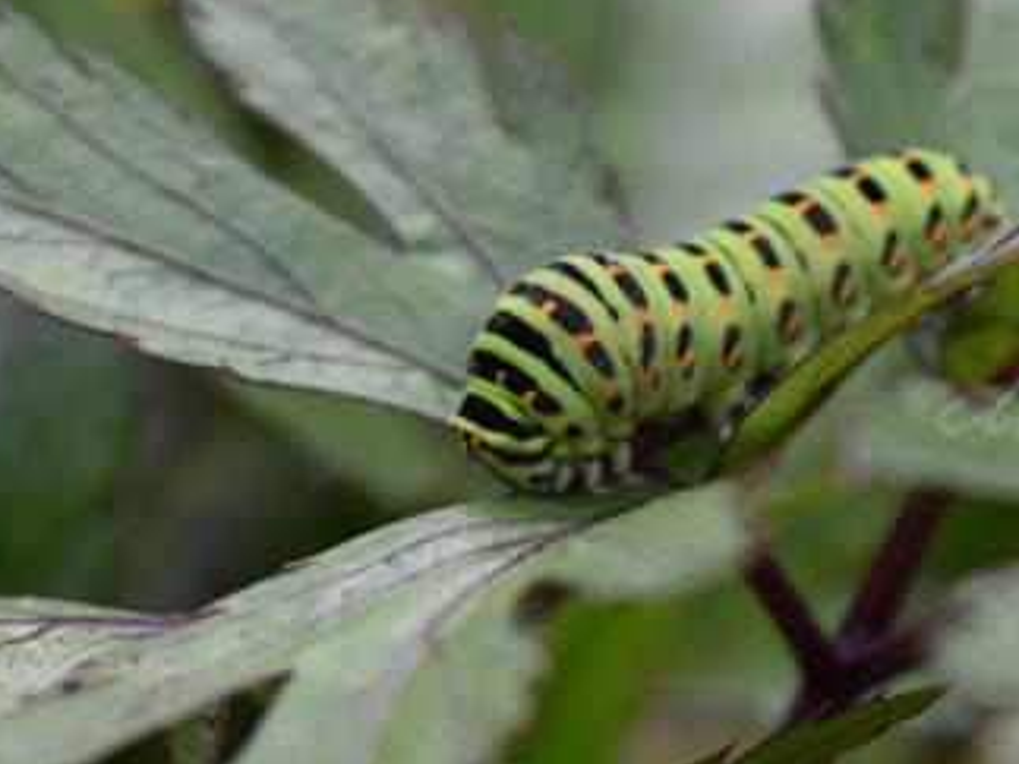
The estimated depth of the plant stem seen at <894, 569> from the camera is 13.3cm.
